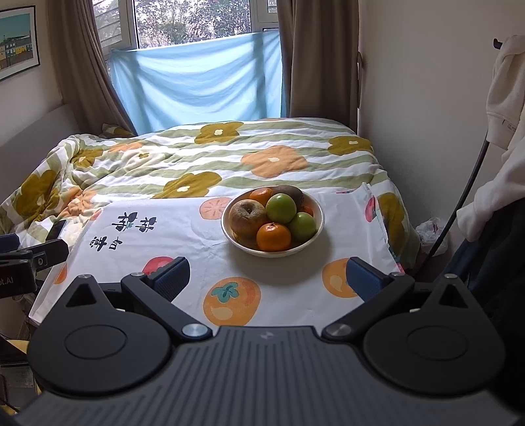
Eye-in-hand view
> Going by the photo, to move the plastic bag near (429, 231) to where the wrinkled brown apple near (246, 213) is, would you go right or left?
Left
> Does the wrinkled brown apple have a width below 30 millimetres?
No
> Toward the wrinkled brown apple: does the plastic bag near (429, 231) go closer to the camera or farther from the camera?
Closer
